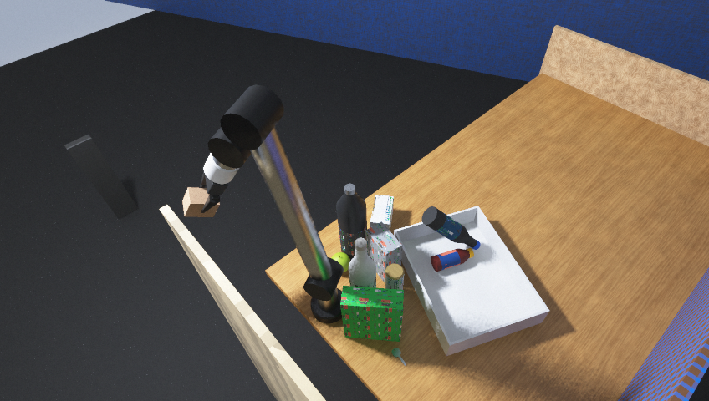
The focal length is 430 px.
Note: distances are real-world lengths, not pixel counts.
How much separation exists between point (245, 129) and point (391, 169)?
7.161ft

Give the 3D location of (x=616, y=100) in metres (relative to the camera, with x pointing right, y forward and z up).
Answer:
(1.127, 1.836, 0.429)

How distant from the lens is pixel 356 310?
1086 mm

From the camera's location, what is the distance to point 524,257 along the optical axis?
1369 millimetres

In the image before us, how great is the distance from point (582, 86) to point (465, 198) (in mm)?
885

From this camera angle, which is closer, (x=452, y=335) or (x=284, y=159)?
(x=284, y=159)

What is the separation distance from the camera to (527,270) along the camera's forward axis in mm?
1339

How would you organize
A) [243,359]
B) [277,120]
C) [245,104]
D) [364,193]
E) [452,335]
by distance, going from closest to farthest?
[245,104]
[277,120]
[452,335]
[243,359]
[364,193]

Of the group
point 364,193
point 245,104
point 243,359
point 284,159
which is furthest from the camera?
point 364,193

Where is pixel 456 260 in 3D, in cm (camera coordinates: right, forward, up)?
(31.4, 132.2, -18.5)

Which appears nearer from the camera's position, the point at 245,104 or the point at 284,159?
the point at 245,104

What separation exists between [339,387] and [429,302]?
39.51 inches

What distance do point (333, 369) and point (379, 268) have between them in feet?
3.096

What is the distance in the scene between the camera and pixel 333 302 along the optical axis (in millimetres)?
1207

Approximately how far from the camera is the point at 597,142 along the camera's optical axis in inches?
67.06

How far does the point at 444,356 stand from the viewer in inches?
46.22

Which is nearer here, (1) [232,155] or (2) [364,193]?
(1) [232,155]

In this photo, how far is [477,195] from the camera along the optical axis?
155.0 centimetres

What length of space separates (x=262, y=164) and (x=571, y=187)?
1.211 metres

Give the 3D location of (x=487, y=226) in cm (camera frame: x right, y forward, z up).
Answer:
(43.0, 137.8, -8.5)

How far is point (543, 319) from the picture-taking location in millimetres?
1208

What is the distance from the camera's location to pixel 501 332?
3.839ft

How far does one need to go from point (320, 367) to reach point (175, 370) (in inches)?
27.49
